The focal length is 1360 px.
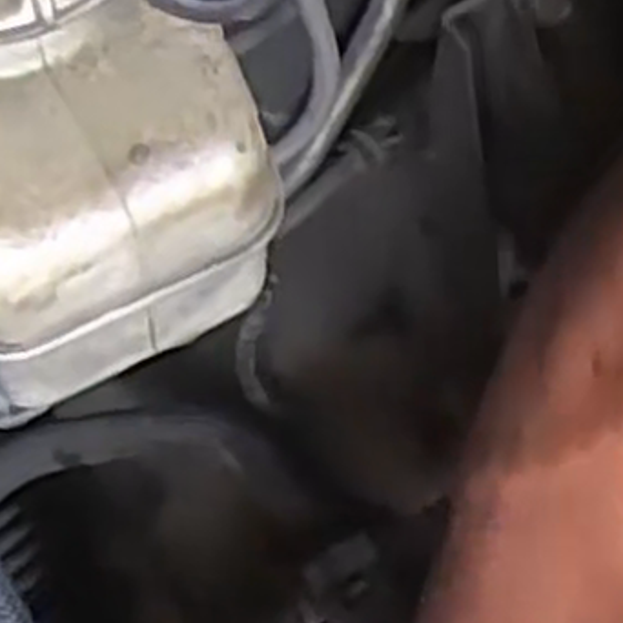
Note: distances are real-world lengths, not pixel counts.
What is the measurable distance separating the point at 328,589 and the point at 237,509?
3.02 inches

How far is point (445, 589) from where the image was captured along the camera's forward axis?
290 mm

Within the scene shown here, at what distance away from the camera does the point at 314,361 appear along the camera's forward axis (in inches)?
18.58

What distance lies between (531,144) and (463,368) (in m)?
0.101

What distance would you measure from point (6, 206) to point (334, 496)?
23.2 cm

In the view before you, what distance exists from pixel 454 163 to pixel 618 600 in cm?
15.4

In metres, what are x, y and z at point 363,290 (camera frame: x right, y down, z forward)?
(0.018, -0.007, 0.462)

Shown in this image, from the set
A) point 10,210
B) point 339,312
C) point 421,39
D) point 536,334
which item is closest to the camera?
point 10,210

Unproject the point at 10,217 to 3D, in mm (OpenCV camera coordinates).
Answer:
(-45, -14, 200)

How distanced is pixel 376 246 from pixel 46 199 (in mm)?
260

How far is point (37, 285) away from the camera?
204 millimetres

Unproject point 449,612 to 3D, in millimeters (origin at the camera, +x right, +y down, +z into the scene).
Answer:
(29, 64, 289)

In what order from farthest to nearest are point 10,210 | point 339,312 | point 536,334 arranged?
point 339,312 → point 536,334 → point 10,210

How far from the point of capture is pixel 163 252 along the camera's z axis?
0.698 feet

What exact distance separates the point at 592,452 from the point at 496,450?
0.111 ft

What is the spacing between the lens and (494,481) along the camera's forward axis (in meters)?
0.268

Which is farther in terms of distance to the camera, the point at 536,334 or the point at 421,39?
the point at 421,39

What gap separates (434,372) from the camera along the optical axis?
44.1 centimetres

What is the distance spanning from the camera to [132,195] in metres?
0.204

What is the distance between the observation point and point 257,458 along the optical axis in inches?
16.24

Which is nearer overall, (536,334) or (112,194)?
(112,194)

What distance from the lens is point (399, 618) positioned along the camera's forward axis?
13.99 inches
